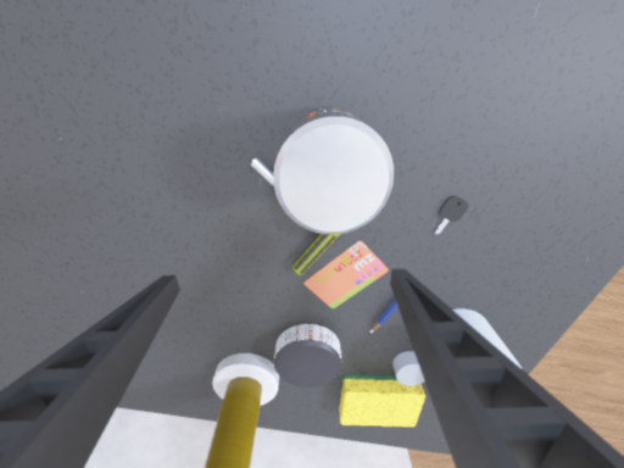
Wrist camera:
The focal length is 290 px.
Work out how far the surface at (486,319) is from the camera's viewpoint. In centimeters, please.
36.9
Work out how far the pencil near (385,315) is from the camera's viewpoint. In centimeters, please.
35.4
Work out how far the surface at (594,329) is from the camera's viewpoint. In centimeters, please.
146.0
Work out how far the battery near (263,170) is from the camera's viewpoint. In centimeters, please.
27.2
